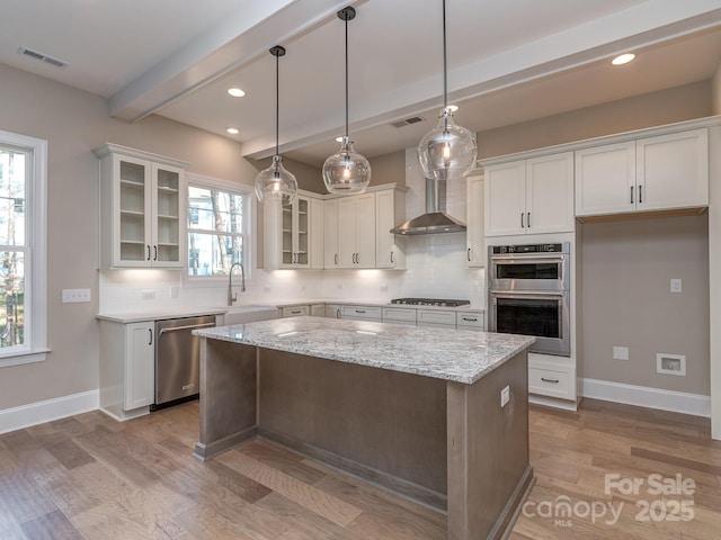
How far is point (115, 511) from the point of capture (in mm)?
2133

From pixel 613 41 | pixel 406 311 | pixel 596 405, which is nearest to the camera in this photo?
pixel 613 41

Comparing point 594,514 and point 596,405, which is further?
point 596,405

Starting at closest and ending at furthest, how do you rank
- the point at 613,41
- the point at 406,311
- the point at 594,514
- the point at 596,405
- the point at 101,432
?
the point at 594,514 → the point at 613,41 → the point at 101,432 → the point at 596,405 → the point at 406,311

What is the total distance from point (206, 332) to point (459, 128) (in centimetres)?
205

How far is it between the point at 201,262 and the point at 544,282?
150 inches

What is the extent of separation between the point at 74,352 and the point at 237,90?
289 centimetres

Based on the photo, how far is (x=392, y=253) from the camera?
17.3ft

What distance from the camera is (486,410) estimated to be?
5.93 feet

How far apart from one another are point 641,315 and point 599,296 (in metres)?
0.38

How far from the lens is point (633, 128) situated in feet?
12.4

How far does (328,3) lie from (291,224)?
350cm

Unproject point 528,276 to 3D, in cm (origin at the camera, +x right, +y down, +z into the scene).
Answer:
(166, 6, 384)

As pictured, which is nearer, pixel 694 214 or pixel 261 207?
pixel 694 214

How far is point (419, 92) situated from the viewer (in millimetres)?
3510

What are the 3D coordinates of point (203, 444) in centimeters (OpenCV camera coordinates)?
(-109, 121, 270)

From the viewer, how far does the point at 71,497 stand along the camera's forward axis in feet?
7.41

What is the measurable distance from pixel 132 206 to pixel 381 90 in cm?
267

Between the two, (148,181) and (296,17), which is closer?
(296,17)

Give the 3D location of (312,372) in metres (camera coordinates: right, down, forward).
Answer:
(-0.33, 0.70, 2.67)

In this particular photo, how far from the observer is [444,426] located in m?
2.12

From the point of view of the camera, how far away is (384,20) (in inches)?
106

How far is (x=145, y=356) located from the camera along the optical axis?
11.6 feet
